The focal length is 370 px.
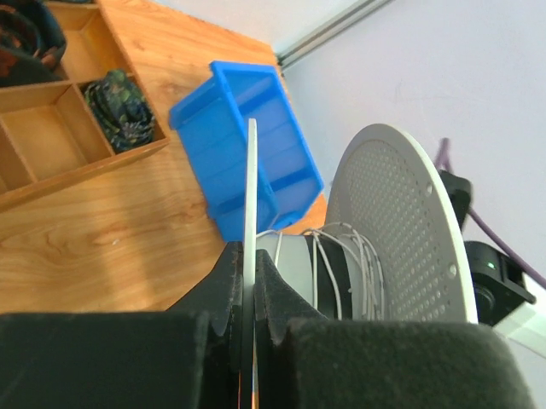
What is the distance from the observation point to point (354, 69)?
841 millimetres

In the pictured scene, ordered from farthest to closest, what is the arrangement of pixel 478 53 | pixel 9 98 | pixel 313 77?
pixel 313 77 → pixel 478 53 → pixel 9 98

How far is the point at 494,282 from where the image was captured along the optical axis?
35.5 cm

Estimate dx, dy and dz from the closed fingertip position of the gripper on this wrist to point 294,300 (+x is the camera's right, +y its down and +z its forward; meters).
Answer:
(0.015, 0.003, -0.059)

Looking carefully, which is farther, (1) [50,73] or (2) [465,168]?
(2) [465,168]

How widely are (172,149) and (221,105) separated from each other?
9.8cm

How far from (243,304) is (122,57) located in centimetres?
42.3

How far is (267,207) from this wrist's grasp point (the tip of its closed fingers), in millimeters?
314

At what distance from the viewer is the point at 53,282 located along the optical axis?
1.080 feet

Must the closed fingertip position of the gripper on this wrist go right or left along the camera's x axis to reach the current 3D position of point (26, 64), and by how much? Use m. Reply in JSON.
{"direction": "left", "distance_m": 0.196}

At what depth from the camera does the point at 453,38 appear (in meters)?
0.735

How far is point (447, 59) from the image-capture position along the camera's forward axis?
2.445 ft

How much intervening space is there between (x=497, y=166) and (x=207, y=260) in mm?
586

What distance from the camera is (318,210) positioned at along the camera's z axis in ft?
2.610

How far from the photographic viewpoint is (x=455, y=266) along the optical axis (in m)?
0.113

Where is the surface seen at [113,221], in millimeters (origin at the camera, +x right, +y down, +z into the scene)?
(-178, 18, 398)

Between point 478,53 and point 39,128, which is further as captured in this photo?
point 478,53

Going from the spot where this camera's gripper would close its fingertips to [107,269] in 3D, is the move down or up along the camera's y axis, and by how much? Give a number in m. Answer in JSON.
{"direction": "down", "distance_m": 0.049}

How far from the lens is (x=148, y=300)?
40.4 cm

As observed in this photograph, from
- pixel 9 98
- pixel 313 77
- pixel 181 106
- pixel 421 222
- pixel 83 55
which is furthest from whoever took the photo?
pixel 313 77

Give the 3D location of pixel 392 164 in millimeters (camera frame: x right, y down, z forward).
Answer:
(51, -17, 161)

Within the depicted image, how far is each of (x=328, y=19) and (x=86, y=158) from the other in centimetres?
65.6

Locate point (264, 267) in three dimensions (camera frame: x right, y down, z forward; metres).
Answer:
(-0.003, 0.020, 0.115)

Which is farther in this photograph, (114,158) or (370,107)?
(370,107)

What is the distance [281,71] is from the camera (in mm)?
928

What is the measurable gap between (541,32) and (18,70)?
2.616ft

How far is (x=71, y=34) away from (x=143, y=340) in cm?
49.9
